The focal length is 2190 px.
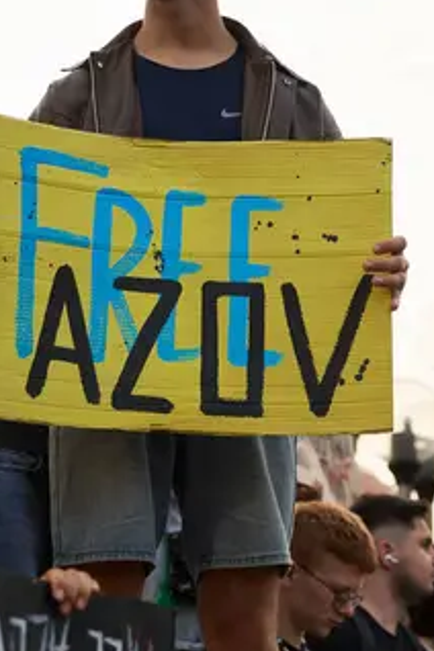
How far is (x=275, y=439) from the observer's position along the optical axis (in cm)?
456

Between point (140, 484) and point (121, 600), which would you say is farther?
point (140, 484)

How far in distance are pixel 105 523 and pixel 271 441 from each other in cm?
47

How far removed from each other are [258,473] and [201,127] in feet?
2.51

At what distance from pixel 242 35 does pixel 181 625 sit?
1.64 m

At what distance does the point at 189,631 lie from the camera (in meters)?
5.57

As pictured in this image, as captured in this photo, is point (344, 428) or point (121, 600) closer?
point (121, 600)

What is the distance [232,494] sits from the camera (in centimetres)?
436

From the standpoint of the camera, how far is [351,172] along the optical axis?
15.4 feet

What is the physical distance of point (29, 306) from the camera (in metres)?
4.40

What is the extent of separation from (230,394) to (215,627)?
478 millimetres

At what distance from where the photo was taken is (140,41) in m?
4.69

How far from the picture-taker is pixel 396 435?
11.5 meters

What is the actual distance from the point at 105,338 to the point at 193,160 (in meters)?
0.43

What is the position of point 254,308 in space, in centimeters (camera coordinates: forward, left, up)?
(459, -8, 4)

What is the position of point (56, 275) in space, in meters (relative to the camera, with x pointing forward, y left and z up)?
(4.46, 0.33, 0.10)

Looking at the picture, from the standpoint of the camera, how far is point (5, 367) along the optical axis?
14.1ft

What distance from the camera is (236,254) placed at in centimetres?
461

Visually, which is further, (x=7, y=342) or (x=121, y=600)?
(x=7, y=342)

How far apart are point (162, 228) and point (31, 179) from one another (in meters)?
0.31

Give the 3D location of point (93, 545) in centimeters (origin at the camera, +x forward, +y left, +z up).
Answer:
(423, 24, -43)
